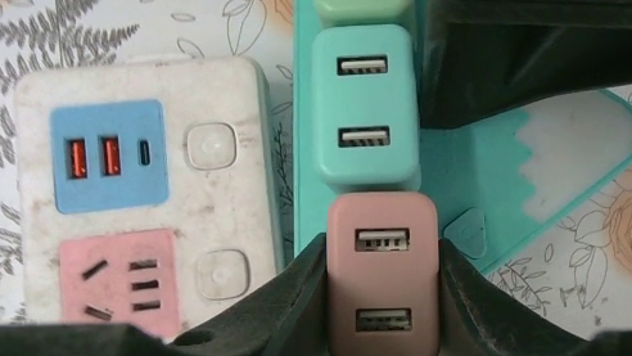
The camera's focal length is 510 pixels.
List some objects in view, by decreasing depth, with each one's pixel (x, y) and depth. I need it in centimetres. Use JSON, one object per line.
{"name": "white power strip", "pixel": [147, 190], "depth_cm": 16.0}
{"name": "teal USB socket block", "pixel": [364, 94], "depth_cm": 12.0}

